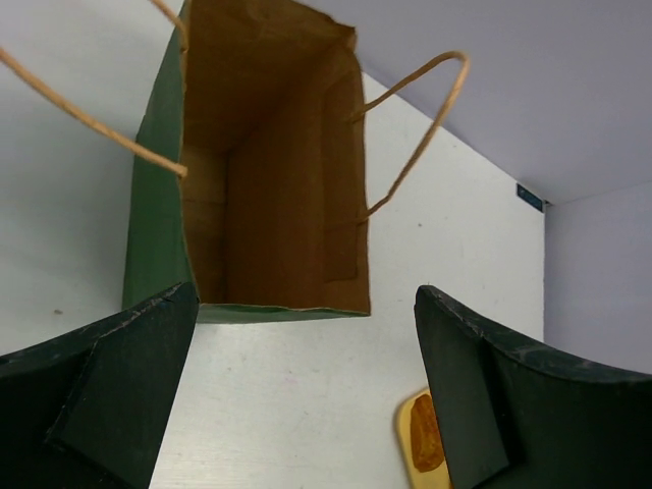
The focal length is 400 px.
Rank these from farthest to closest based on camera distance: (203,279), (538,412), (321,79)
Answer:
(203,279)
(321,79)
(538,412)

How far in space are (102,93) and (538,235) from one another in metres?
0.874

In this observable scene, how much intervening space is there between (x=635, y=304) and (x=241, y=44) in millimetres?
849

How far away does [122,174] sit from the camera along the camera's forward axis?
44.1cm

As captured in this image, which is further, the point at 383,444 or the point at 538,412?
the point at 383,444

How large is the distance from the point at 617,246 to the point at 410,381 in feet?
1.840

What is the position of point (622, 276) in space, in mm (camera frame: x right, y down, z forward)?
(610, 56, 792)

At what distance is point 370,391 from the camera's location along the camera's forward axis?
0.569 meters

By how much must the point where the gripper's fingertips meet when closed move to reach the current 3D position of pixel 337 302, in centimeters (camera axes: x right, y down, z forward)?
(1.9, 2.0, 12.7)

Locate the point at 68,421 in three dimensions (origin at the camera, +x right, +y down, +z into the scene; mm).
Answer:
(-48, 33, 76)

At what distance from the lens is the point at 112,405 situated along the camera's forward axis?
0.091m

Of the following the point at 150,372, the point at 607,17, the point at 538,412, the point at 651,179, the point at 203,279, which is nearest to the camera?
the point at 538,412

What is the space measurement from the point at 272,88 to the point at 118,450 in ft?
1.069

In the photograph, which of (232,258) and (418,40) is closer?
(232,258)

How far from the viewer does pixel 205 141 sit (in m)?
0.469

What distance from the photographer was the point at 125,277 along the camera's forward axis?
41.0cm

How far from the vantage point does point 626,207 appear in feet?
2.716

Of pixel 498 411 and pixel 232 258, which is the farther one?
pixel 232 258

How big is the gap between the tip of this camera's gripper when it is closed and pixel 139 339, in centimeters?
6.2

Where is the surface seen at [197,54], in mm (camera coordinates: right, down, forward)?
(-96, -153, 313)

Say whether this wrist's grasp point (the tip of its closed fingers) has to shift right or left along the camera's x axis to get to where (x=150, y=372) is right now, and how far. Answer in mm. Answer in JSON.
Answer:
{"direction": "left", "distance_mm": 42}

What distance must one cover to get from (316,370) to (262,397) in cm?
8.2

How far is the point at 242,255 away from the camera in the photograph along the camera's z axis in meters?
0.431

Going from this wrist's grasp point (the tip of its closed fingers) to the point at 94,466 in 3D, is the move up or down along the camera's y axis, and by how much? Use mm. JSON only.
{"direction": "down", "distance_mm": 30}

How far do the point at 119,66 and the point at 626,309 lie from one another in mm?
944

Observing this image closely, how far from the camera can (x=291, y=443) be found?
492 mm

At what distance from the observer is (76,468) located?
8.0 cm
